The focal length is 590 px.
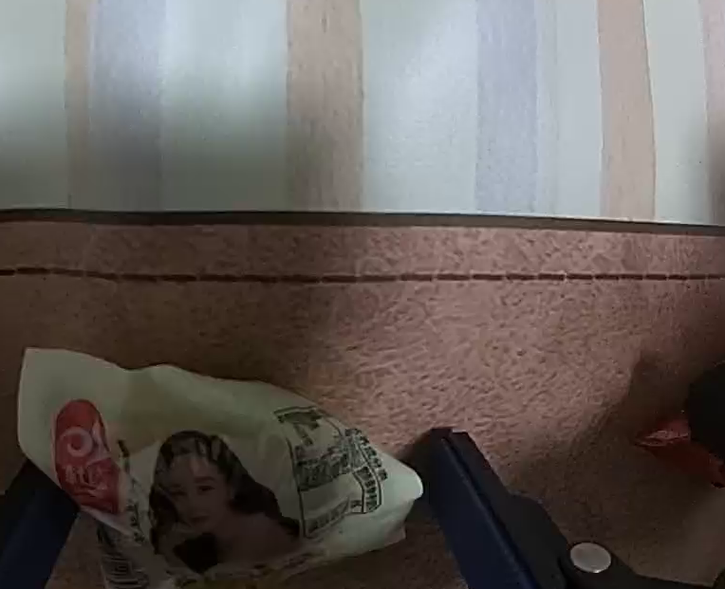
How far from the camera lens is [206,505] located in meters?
0.087

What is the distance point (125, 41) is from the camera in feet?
0.295

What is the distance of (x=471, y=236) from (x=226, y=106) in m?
0.053

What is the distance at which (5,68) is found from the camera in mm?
85

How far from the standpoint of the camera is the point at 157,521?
0.282 feet

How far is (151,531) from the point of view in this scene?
86 mm

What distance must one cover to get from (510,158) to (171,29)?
0.228ft

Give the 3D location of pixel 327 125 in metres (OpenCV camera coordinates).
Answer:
(-0.006, -0.031, 0.103)

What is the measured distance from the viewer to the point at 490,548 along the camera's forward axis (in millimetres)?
88

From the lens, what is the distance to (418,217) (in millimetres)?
111

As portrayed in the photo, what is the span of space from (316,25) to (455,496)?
91 mm

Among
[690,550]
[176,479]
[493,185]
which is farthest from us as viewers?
[690,550]

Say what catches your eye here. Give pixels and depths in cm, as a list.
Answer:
- pale snack packet (220, 494): 8.8 cm

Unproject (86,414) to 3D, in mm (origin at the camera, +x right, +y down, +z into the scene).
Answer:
(-44, 20, 84)

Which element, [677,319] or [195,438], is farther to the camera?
[677,319]

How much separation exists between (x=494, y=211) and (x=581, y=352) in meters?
0.040

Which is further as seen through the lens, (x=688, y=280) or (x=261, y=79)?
(x=688, y=280)

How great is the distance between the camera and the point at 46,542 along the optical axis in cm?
8.1
